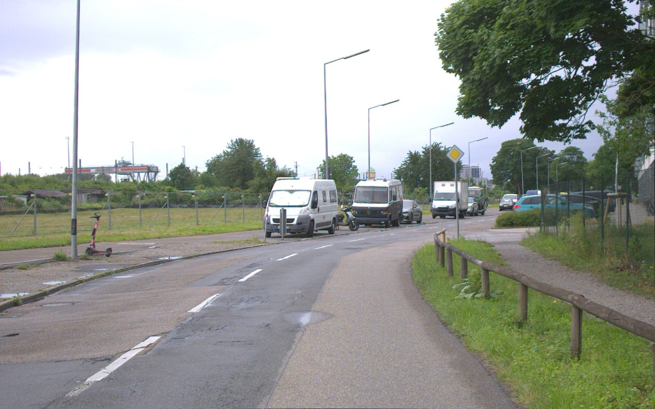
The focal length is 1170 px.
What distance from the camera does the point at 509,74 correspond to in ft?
78.9

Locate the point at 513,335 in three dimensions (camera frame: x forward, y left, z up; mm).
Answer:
(11567, -1865, -1327)

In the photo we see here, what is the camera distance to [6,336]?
14.3 meters

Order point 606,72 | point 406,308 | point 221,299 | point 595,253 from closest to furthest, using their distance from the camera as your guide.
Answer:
point 406,308 → point 221,299 → point 606,72 → point 595,253

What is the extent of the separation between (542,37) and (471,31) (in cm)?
201

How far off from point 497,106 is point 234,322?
44.4ft

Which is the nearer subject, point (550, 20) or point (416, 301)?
point (416, 301)

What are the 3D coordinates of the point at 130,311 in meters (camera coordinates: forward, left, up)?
(16.72, 2.79, -1.58)

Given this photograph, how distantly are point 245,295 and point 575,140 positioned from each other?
10.7m

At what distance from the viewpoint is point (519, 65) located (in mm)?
23341

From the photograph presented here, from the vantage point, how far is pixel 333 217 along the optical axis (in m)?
50.6

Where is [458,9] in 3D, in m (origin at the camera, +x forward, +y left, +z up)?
(25.01, -2.84, 4.05)

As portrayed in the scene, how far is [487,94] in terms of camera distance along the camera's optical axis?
25.1 m

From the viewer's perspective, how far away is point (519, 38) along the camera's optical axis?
22.9m

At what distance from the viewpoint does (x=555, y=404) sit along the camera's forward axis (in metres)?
7.98

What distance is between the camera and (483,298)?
15.0 meters

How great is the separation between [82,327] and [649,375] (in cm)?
800

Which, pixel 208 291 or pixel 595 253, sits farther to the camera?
pixel 595 253

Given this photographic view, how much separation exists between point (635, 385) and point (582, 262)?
16.6m

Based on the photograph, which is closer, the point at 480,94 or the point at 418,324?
the point at 418,324

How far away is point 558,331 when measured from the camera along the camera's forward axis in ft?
39.3

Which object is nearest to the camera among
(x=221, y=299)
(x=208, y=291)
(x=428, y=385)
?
(x=428, y=385)

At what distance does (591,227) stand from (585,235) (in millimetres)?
1021
